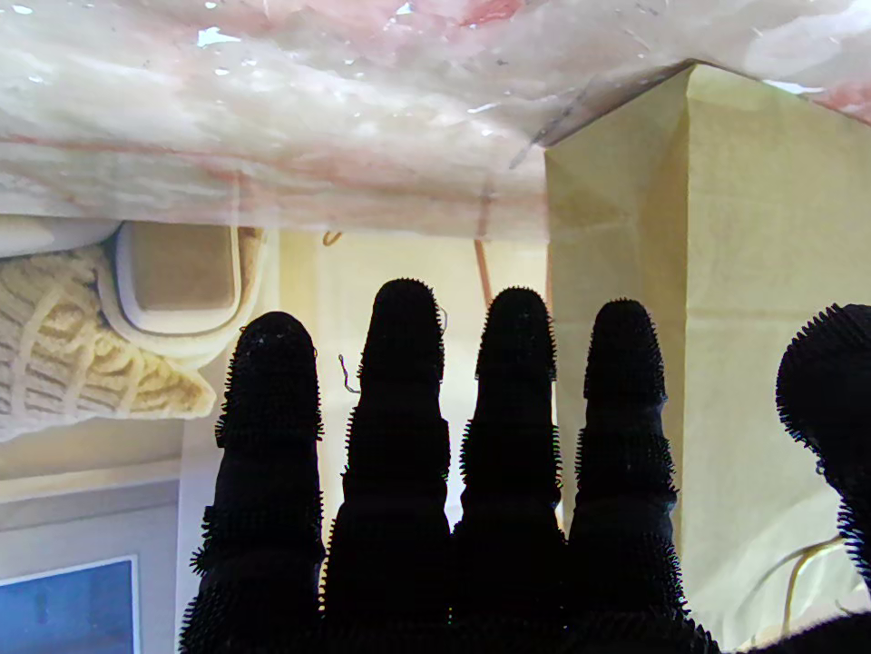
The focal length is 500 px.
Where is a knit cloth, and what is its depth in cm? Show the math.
Location: (32, 369)
Edges: (51, 254), (70, 423)
Apparent size = √((70 - 51)² + (423 - 254)²) = 170 px
True size ≈ 15.6 cm
Depth = focal length × true size / apparent size = 500 × 15.6 / 170 = 45.9 cm
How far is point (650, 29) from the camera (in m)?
0.186
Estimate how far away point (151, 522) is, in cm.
41.7
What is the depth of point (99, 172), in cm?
31.8
